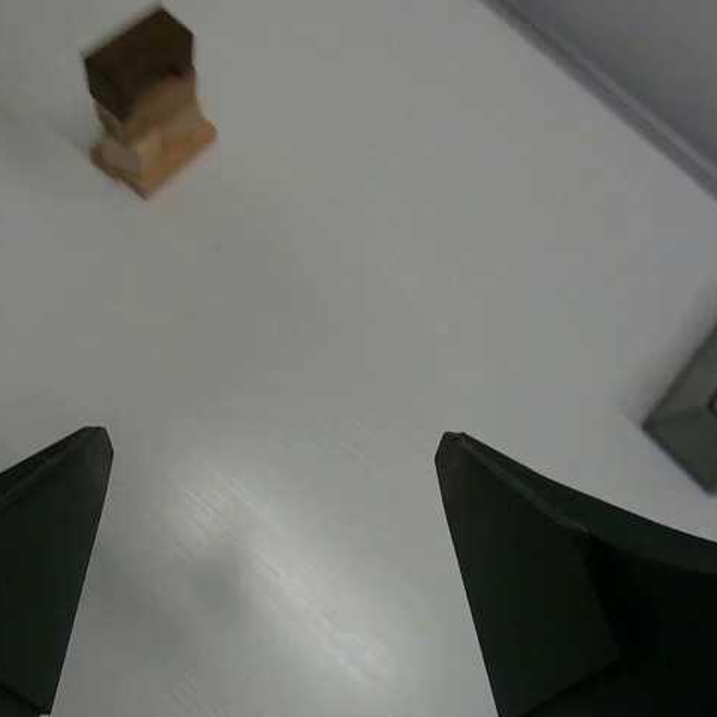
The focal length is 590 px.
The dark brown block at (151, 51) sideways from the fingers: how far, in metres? Roughly 0.07 m to the left.
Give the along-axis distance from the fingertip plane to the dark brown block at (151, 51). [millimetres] Approx. 267 mm.
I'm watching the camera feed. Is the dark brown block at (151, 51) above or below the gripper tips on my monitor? In the photo, the dark brown block at (151, 51) is above the gripper tips.
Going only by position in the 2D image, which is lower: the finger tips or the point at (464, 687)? The point at (464, 687) is lower in the 2D image.
